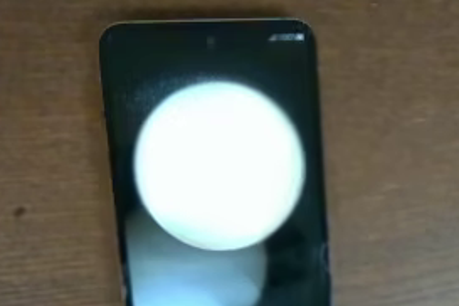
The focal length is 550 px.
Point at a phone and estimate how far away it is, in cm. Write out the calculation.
Location: (207, 79)
Edge pixels: (124, 265), (328, 252)
Apparent span = sqrt((328 - 124)**2 + (265 - 252)**2) = 204 px
True span ~ 7.0 cm
Distance = focal length * true span / apparent span = 550 * 7.0 / 204 = 18.9 cm
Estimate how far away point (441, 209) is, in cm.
21.1
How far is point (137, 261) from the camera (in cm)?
18.1
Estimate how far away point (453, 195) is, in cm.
21.1
